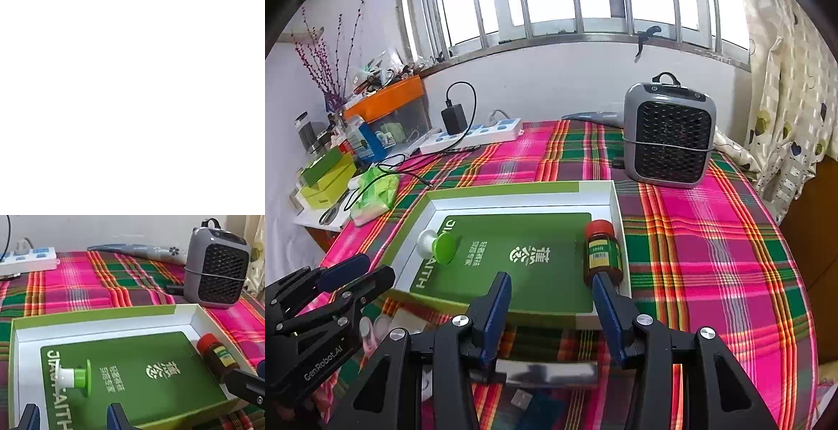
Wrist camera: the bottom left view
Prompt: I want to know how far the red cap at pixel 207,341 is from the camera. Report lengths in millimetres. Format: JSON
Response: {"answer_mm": 254}

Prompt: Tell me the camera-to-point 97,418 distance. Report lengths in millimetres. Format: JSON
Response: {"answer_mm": 180}

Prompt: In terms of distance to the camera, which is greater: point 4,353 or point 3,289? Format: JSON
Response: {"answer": "point 3,289"}

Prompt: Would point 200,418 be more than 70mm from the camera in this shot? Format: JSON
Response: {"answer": true}

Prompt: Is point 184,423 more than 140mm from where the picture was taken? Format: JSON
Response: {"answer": true}

